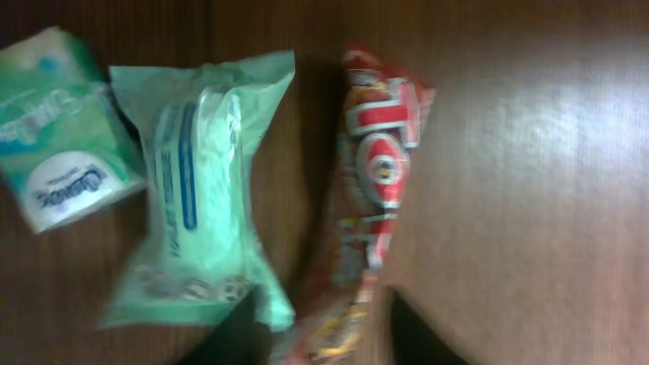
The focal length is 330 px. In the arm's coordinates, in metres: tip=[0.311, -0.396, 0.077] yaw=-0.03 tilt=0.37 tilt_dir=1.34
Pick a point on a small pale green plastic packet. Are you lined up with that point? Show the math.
Small pale green plastic packet: at (199, 110)
Going straight down, the gripper lands at: (310, 233)
Gap right in the picture: about -0.044 m
Gap up in the picture: about 0.059 m
Picture right, in the arm's axes = (cos(yaw), sin(yaw)) = (cos(-0.03), sin(-0.03)) = (1.000, -0.030)
Picture up, in the arm's axes = (-sin(yaw), cos(yaw)) = (0.030, 1.000)
Move = gap right * picture right + gap up * picture up = -0.044 * (1.000, -0.030) + 0.059 * (0.030, 1.000) = (-0.042, 0.060) m
Target = tip + move = (0.311, -0.396) + (-0.042, 0.060) = (0.269, -0.336) m
Distance to move = sqrt((-0.042)^2 + 0.060^2) = 0.073 m
Lined up (within 0.02 m)? 0.073 >= 0.02, so no
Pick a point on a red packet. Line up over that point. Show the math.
Red packet: at (388, 100)
Going straight down, the gripper lands at: (310, 233)
Gap right in the picture: about 0.030 m
Gap up in the picture: about 0.065 m
Picture right, in the arm's axes = (cos(yaw), sin(yaw)) = (cos(-0.03), sin(-0.03)) = (1.000, -0.030)
Picture up, in the arm's axes = (-sin(yaw), cos(yaw)) = (0.030, 1.000)
Move = gap right * picture right + gap up * picture up = 0.030 * (1.000, -0.030) + 0.065 * (0.030, 1.000) = (0.032, 0.064) m
Target = tip + move = (0.311, -0.396) + (0.032, 0.064) = (0.343, -0.332) m
Distance to move = sqrt(0.032^2 + 0.064^2) = 0.072 m
Lined up already (within 0.02 m)? 0.072 >= 0.02, so no
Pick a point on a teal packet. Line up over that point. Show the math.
Teal packet: at (71, 163)
Going straight down, the gripper lands at: (310, 233)
Gap right in the picture: about -0.101 m
Gap up in the picture: about 0.039 m
Picture right, in the arm's axes = (cos(yaw), sin(yaw)) = (cos(-0.03), sin(-0.03)) = (1.000, -0.030)
Picture up, in the arm's axes = (-sin(yaw), cos(yaw)) = (0.030, 1.000)
Move = gap right * picture right + gap up * picture up = -0.101 * (1.000, -0.030) + 0.039 * (0.030, 1.000) = (-0.100, 0.042) m
Target = tip + move = (0.311, -0.396) + (-0.100, 0.042) = (0.211, -0.354) m
Distance to move = sqrt((-0.100)^2 + 0.042^2) = 0.108 m
Lined up already (within 0.02 m)? 0.108 >= 0.02, so no
